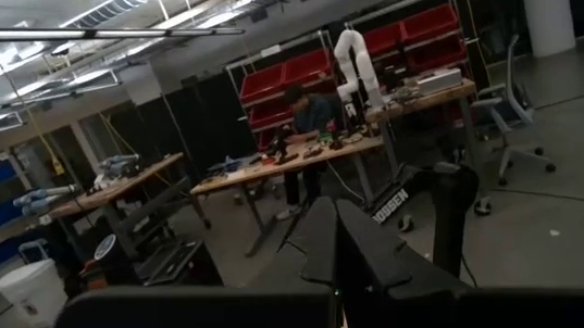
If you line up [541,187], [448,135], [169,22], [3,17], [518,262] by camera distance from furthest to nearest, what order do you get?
[169,22]
[3,17]
[448,135]
[541,187]
[518,262]

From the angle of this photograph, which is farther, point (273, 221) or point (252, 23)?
point (252, 23)

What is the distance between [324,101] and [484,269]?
1730 millimetres

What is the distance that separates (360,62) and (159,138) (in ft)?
10.764

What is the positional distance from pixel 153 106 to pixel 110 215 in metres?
1.907

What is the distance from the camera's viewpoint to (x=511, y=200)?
2.519 m

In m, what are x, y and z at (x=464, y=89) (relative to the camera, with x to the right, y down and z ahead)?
(1.131, -0.487, 2.220)

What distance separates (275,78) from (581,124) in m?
3.053

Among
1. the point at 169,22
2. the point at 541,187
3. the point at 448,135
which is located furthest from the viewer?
the point at 169,22

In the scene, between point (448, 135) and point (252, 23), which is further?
point (252, 23)

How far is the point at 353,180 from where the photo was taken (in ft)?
11.449

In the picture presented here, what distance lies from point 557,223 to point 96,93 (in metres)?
5.651

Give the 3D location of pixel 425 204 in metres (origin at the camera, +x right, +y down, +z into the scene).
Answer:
(1.124, 0.341, 2.897)

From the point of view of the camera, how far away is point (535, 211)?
230.2 cm

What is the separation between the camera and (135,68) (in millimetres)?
5276

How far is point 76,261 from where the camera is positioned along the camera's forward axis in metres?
3.258

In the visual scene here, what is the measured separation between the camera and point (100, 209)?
3318mm

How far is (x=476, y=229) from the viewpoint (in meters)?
2.362

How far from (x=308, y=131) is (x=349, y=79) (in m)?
0.847

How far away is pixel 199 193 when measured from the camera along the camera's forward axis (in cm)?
311.5

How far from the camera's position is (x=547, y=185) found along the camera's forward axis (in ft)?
8.286

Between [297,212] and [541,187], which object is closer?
[541,187]

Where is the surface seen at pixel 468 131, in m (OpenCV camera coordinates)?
(1.221, -0.223, 2.359)
